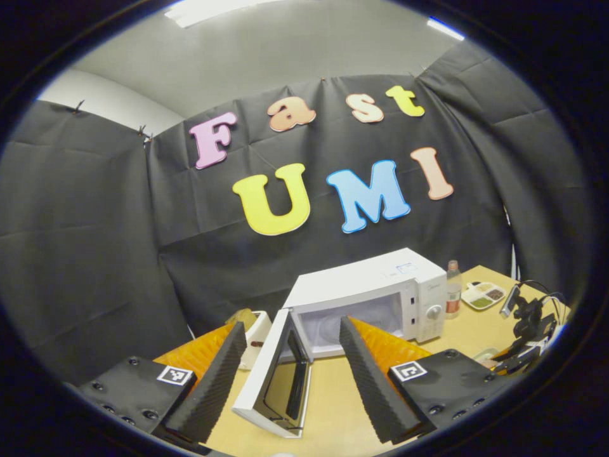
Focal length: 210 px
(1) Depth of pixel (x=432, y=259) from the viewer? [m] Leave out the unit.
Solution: 0.852
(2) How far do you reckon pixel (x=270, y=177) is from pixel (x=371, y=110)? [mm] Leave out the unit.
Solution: 734
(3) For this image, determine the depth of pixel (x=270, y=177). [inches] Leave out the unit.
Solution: 36.3
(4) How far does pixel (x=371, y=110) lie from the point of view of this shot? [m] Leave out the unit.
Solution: 0.929
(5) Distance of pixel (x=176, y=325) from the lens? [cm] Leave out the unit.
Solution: 70.6
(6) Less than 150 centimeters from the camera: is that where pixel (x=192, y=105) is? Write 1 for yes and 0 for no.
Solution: 0
